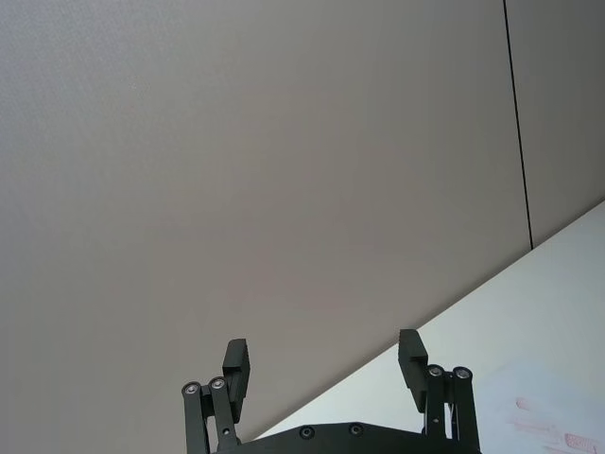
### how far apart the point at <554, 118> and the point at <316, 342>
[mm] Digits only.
484

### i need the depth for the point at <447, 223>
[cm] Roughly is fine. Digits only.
46

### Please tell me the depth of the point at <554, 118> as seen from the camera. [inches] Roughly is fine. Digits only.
22

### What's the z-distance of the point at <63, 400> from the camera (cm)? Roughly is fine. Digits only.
28

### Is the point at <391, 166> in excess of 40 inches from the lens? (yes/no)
no

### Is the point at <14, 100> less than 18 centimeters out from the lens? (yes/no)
no

